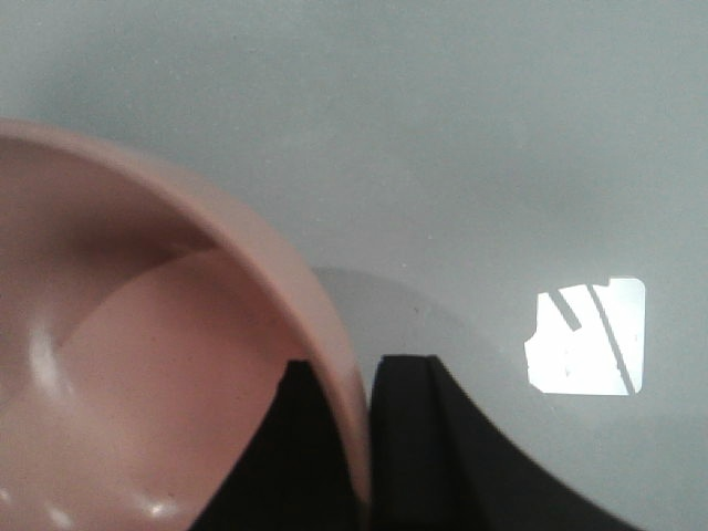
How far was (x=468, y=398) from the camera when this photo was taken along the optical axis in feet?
0.32

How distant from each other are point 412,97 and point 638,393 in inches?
4.84

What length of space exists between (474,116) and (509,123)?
0.037 ft

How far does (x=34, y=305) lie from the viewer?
0.15 metres

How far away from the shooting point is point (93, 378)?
0.16m

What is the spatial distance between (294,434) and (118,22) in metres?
0.17

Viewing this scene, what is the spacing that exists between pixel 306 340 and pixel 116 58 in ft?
0.42

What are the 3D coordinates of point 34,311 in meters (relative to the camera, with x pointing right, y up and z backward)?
(-0.090, -0.016, -0.153)

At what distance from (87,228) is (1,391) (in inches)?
2.07

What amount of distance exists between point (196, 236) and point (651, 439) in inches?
6.30

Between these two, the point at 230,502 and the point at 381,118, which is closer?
the point at 230,502

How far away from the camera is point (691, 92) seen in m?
0.16

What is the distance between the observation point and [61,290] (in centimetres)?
15.3

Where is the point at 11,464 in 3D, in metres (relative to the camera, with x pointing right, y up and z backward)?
(-0.095, -0.057, -0.149)

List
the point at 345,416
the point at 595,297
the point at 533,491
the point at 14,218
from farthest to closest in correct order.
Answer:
the point at 595,297
the point at 14,218
the point at 345,416
the point at 533,491

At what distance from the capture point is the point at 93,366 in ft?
0.52

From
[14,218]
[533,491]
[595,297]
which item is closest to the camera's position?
[533,491]

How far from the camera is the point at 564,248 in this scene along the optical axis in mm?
178

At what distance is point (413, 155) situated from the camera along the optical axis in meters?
0.18

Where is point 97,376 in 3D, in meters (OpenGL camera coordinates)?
(-0.076, -0.036, -0.159)

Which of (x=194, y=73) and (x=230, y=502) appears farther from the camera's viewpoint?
(x=194, y=73)

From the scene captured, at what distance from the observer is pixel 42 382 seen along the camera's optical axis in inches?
6.17

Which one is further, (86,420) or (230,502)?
(86,420)
